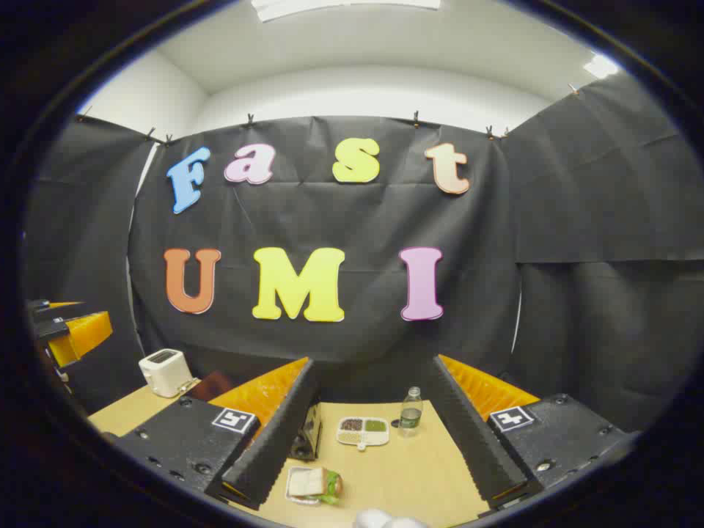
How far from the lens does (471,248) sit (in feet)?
2.687

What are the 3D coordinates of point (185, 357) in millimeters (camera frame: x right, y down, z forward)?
(-644, 391, 653)

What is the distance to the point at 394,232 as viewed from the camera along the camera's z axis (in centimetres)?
82.5

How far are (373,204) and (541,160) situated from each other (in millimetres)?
735

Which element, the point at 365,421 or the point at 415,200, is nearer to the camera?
the point at 365,421

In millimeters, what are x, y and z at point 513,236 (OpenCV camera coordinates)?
(658, -133, 795)

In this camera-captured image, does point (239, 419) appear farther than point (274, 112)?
No

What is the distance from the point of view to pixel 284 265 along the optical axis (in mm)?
829

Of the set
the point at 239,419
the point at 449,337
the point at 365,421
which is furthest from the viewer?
the point at 449,337

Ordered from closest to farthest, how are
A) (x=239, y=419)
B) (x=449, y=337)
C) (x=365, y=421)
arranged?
(x=239, y=419)
(x=365, y=421)
(x=449, y=337)

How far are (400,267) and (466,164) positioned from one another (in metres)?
0.604

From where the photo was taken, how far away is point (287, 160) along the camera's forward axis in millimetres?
862

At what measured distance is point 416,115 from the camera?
0.890 meters

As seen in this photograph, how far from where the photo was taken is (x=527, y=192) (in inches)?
28.07

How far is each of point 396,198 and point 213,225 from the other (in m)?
0.722

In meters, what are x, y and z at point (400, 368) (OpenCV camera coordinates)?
(0.173, 0.441, 0.785)

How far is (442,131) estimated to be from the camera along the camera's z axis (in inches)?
34.71

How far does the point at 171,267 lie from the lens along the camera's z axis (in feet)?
2.435

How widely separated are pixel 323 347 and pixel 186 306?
1.899 ft

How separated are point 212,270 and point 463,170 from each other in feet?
3.659

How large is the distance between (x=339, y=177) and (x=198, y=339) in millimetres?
913

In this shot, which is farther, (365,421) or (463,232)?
(463,232)

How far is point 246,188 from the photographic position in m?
0.842
